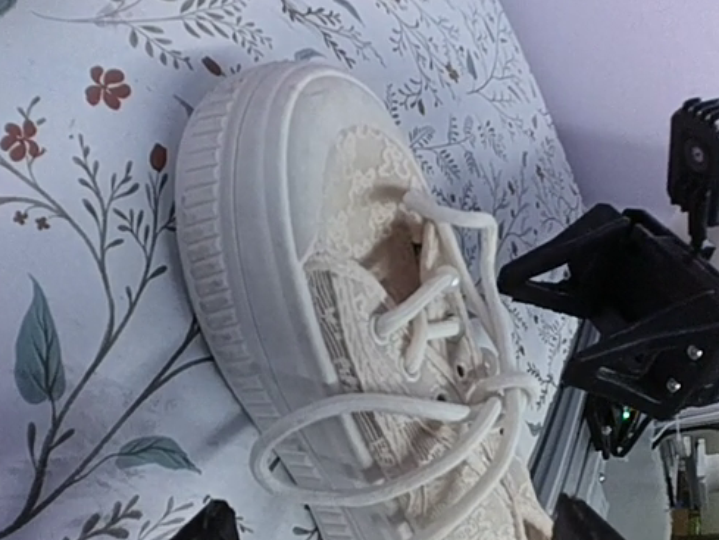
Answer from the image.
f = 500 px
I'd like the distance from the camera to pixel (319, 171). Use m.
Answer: Approximately 0.134 meters.
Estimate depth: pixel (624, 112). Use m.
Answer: Around 0.555 meters.
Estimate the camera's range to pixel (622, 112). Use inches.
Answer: 21.9 inches or so.
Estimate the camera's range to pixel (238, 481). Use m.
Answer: Around 0.147 meters.
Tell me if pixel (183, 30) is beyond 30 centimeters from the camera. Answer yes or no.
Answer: no
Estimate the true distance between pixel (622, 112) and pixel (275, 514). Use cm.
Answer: My estimate is 61.1 centimeters.
